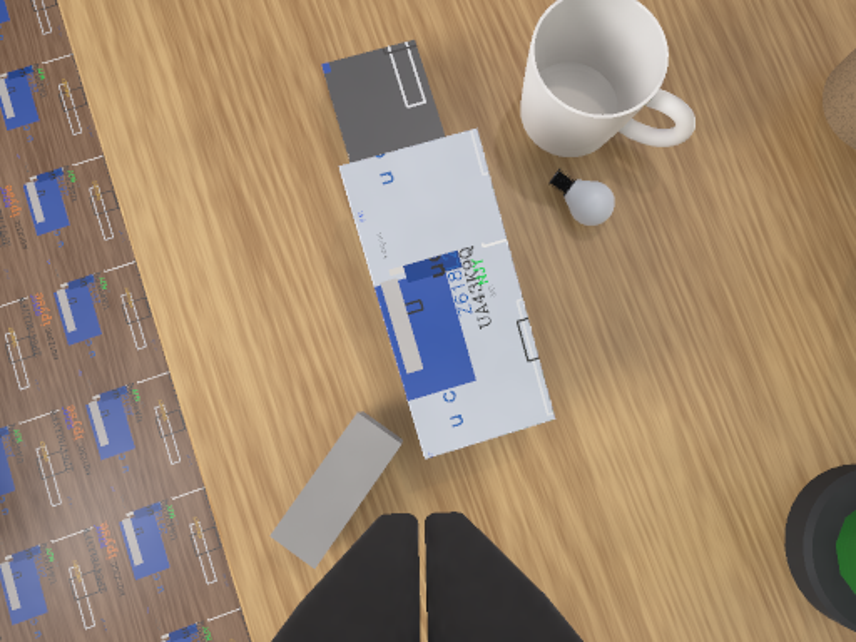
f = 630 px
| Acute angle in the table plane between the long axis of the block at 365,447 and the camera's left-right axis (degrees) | 55 |
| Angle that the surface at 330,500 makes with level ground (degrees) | 0 |
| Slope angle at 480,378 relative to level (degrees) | 13 |
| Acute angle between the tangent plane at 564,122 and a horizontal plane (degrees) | 86 |
